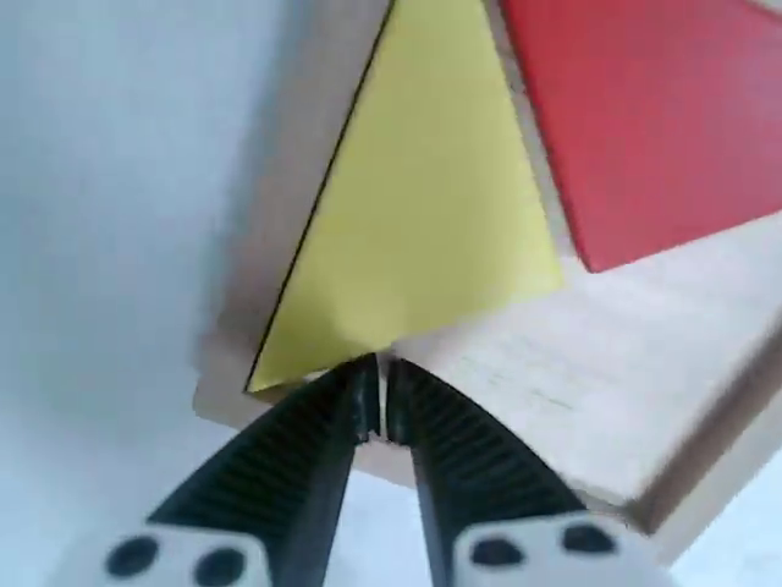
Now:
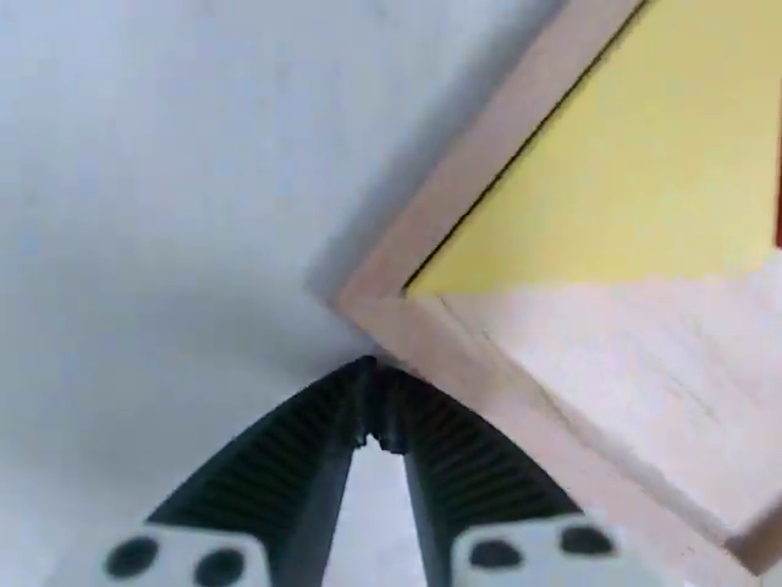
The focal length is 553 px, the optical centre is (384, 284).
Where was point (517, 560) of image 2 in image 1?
on the gripper
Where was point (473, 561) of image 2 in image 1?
on the gripper
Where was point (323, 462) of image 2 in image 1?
on the gripper
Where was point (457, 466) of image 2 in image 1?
on the gripper
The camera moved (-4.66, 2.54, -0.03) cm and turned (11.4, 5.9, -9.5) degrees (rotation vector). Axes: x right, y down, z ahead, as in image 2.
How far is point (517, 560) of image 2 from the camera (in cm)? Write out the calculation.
Same point in image 1: it moves with the camera, so can't triangulate
Depth by eye ≈ 7.5 cm
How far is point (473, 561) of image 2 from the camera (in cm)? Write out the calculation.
Same point in image 1: it moves with the camera, so can't triangulate
Depth by eye ≈ 7.5 cm
